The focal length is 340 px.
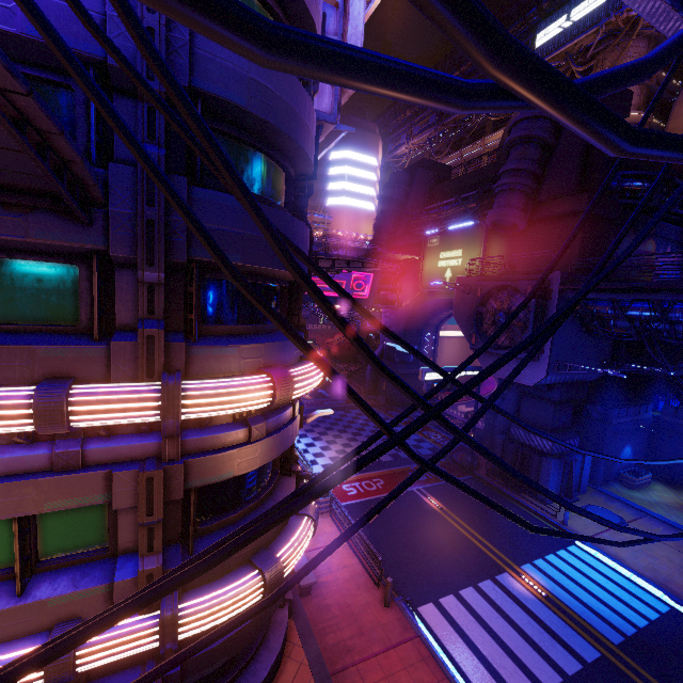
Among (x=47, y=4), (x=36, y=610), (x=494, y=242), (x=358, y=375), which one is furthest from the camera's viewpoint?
(x=358, y=375)

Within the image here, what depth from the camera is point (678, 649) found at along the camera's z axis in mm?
12016

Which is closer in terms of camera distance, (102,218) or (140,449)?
(102,218)

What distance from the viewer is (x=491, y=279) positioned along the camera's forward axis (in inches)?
840

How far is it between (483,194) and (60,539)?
32.5 meters

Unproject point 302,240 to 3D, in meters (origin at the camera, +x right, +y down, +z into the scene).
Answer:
(-1.01, -2.61, 8.83)

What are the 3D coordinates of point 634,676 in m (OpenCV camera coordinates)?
(9.44, 10.78, 11.01)

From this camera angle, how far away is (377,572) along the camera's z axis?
1355 centimetres

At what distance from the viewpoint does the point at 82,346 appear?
598 cm

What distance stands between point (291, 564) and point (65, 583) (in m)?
4.69

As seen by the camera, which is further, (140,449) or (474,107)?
(140,449)

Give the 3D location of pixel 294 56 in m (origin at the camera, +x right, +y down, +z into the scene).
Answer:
(-0.16, -0.96, 1.15)

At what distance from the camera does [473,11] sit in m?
1.10

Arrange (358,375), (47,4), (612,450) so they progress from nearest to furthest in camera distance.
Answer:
(47,4), (612,450), (358,375)

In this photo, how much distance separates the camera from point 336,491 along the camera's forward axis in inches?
804

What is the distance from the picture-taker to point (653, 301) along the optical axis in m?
14.5

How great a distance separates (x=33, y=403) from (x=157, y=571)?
4.03 meters

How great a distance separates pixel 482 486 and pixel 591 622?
9.46 metres

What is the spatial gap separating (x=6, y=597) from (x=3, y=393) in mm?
4031

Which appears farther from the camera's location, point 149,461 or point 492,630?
point 492,630

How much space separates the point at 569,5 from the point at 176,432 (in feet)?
178

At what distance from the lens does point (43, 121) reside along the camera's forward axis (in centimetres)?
327

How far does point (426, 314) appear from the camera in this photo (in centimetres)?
3781
